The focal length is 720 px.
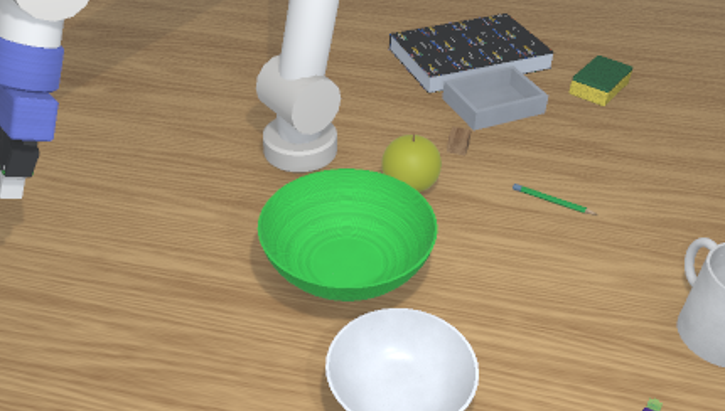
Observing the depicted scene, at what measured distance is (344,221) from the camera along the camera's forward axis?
868 millimetres

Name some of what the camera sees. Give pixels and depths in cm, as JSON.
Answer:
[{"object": "bowl", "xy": [348, 233], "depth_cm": 86.2}, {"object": "tray", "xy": [493, 93], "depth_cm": 111.9}]

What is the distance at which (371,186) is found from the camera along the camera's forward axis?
2.837 feet

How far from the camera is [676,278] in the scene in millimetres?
824

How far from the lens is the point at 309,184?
2.805 ft

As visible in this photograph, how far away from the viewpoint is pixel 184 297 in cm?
78.4

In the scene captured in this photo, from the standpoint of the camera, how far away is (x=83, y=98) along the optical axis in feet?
3.578

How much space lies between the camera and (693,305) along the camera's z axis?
731mm

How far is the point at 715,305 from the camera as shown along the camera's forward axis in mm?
699
